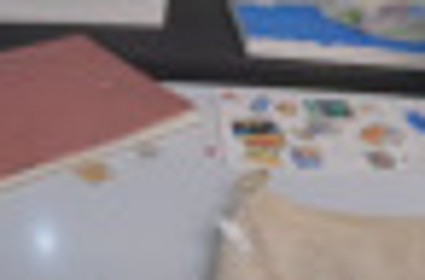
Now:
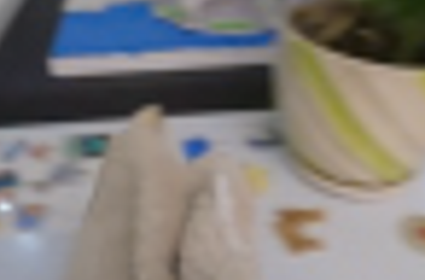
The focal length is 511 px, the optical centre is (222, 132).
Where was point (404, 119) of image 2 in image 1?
out of view
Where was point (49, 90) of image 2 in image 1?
[248, 65]
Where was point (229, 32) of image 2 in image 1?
[397, 38]
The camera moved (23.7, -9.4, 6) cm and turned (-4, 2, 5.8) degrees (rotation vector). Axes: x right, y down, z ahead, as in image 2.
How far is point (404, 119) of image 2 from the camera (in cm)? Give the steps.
In image 1: out of view, so can't triangulate
Depth ≈ 38.9 cm
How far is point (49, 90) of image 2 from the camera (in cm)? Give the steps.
In image 1: (248, 65)
Lens distortion: too large to triangulate
Depth ≈ 67.0 cm
